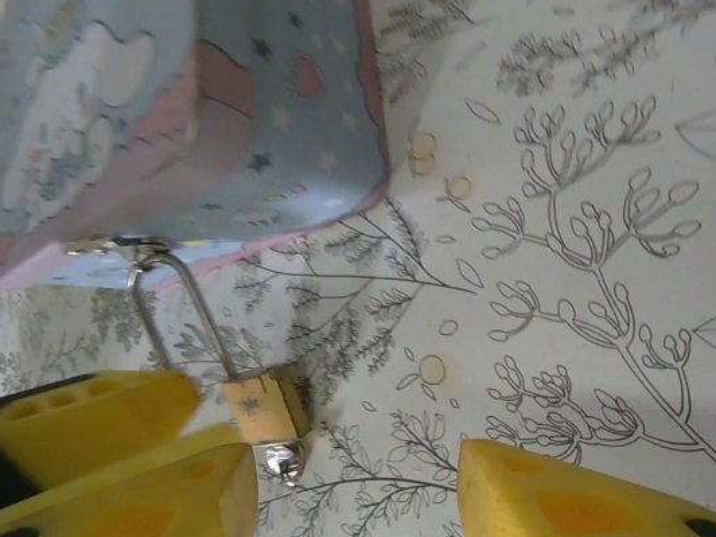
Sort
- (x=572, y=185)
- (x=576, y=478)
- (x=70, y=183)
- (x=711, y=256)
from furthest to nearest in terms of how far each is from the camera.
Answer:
(x=70, y=183), (x=572, y=185), (x=711, y=256), (x=576, y=478)

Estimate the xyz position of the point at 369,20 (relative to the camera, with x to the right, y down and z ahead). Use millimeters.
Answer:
(4, -88, 186)

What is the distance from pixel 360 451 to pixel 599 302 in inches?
3.56

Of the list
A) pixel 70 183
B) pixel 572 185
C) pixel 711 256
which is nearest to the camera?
pixel 711 256

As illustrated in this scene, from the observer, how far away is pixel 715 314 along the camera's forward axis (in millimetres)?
113

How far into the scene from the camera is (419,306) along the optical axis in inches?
6.42

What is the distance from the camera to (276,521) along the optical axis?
0.197 metres

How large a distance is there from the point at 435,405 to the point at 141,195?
3.99 inches

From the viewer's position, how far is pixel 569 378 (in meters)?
0.131

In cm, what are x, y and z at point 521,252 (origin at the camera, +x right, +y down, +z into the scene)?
(4.4, -0.4, 14.3)

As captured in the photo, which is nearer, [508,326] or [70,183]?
[508,326]

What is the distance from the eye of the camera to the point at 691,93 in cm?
11.9

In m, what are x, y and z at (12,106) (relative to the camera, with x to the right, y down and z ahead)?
(-0.145, -0.068, 0.217)

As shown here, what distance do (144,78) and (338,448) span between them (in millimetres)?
130

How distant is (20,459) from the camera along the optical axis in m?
0.157

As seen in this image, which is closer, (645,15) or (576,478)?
(576,478)

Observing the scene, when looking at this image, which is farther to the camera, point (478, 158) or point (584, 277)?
point (478, 158)

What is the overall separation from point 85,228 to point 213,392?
0.333 ft

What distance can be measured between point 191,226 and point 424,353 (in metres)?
0.086

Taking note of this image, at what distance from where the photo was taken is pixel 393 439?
0.165 meters

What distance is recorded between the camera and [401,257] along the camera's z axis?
16.9cm

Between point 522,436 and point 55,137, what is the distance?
17.7 cm

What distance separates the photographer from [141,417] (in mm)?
178
